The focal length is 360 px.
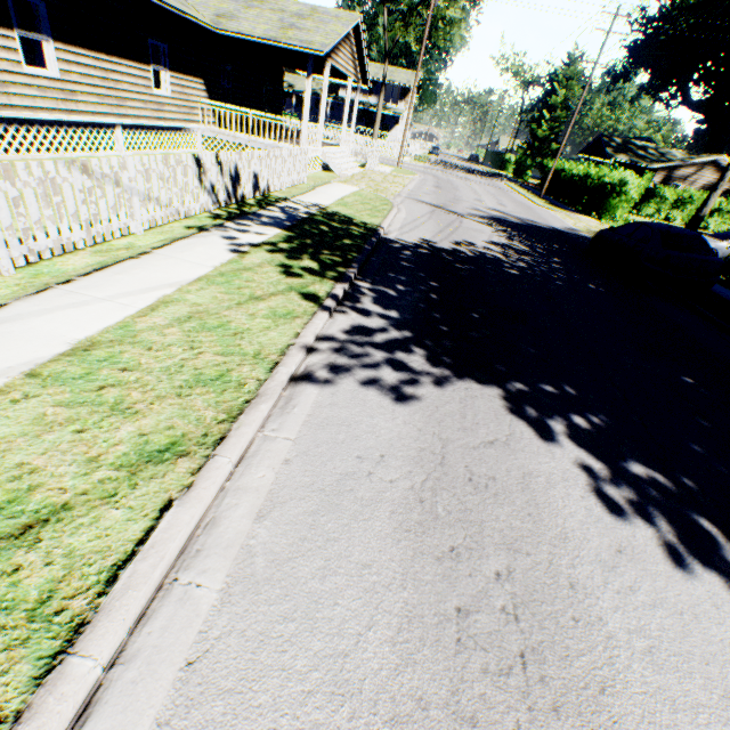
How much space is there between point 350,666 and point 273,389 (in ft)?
7.78

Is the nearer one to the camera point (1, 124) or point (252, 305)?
point (252, 305)

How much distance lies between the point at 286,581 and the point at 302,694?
1.90ft

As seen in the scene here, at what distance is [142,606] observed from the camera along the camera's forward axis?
207 cm

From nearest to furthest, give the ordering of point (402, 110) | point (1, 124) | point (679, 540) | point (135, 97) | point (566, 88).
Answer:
point (679, 540)
point (1, 124)
point (135, 97)
point (402, 110)
point (566, 88)

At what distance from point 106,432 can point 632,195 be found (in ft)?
97.9

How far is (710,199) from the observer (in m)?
32.1

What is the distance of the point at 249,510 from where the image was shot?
8.89ft

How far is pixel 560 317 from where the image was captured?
7.43 meters

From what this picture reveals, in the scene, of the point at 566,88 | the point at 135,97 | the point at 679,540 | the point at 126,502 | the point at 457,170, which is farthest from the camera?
the point at 566,88

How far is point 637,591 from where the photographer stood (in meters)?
2.73

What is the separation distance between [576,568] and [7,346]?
5.42 m

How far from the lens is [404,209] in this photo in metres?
14.6

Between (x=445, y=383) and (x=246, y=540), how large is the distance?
116 inches

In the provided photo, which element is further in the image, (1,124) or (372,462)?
(1,124)

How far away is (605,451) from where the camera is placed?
160 inches

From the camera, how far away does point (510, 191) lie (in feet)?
108

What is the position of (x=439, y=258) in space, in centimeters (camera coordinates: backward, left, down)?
(-950, -194, -278)

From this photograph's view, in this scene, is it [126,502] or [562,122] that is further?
[562,122]

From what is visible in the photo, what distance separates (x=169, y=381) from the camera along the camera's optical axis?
11.6 ft

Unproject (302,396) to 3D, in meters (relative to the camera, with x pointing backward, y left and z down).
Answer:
(-3.90, 0.66, 0.34)

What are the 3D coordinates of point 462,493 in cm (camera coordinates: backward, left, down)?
(-320, -86, 113)

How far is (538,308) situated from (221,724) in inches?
310
